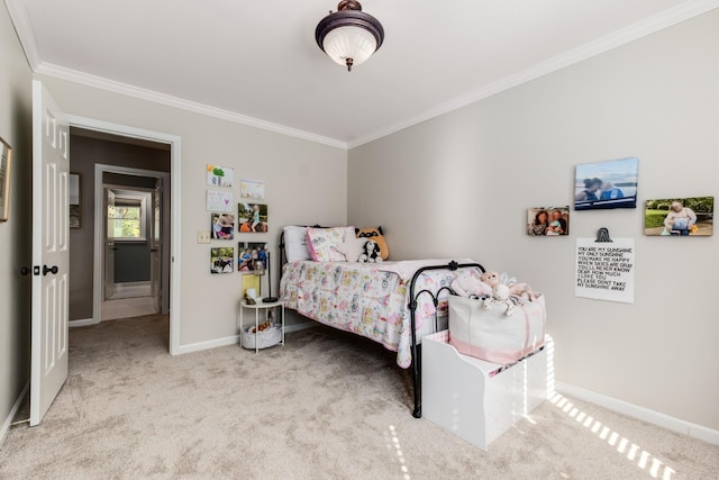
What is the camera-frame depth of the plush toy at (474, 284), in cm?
205.3
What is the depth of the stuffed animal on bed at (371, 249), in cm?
349.8
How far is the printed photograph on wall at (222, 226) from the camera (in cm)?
332.2
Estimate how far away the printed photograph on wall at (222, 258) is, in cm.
333.8
